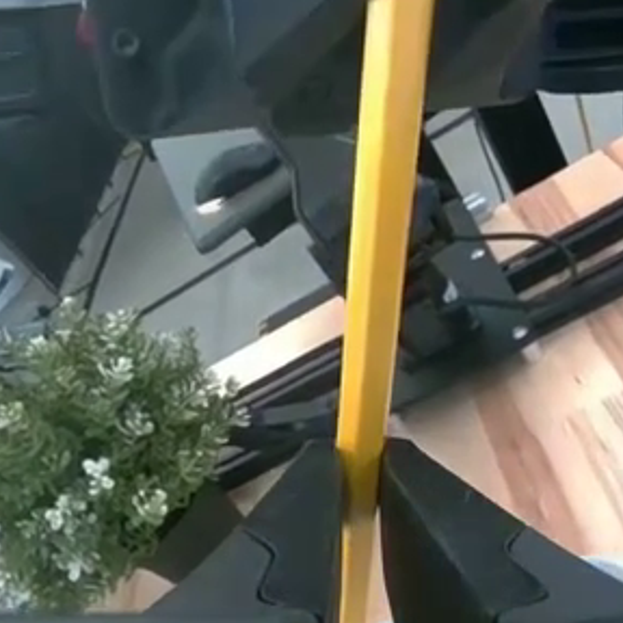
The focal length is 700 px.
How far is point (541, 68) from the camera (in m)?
0.152
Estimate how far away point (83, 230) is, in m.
3.865
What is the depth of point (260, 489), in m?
0.536
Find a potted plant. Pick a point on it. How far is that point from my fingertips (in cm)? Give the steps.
Where the fingertips would meet: pixel (358, 462), depth ≈ 10.9 cm
Potted plant: pixel (83, 455), depth ≈ 38.9 cm
Ahead = object depth − fingertip depth = 38.9 − 10.9 = 28.0 cm
Right of the fingertips ≈ -12.6 cm
Down from the fingertips ≈ 4.4 cm
Distance = √(ahead² + right² + down²) = √(28.0² + (-12.6)² + 4.4²) = 31.0 cm
